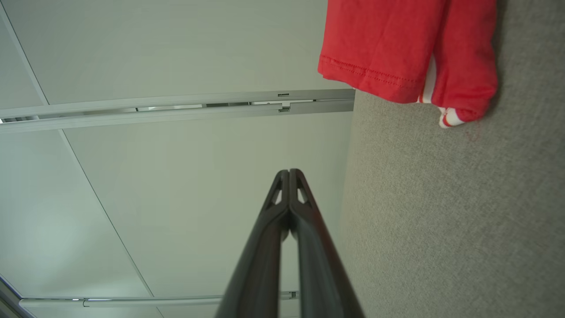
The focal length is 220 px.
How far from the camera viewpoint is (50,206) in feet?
2.524

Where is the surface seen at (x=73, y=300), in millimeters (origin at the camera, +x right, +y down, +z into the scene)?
(-1021, 699, 992)

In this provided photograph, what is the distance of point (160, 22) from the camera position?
1.776 ft

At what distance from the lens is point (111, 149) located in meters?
0.689

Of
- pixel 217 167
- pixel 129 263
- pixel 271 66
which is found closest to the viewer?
pixel 271 66

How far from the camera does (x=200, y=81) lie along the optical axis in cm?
62.0

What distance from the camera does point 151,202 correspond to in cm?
79.1

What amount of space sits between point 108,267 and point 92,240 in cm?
16.1

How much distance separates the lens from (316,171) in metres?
0.766

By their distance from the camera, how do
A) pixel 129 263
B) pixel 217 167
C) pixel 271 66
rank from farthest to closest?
pixel 129 263 → pixel 217 167 → pixel 271 66

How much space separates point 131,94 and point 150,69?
0.099 m

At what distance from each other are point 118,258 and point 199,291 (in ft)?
1.264

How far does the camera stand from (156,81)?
611 millimetres

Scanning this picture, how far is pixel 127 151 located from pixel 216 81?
0.383m

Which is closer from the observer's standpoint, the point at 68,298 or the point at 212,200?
the point at 212,200

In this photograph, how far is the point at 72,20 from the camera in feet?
1.678

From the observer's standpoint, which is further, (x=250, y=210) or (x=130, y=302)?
(x=130, y=302)

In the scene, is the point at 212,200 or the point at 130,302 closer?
the point at 212,200

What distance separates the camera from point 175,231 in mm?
853

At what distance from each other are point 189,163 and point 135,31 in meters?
0.397

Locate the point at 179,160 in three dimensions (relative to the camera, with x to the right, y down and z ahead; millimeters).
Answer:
(-344, 11, 727)

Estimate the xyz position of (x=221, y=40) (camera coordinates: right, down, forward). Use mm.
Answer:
(-163, -311, 574)

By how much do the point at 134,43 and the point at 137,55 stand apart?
0.028 m
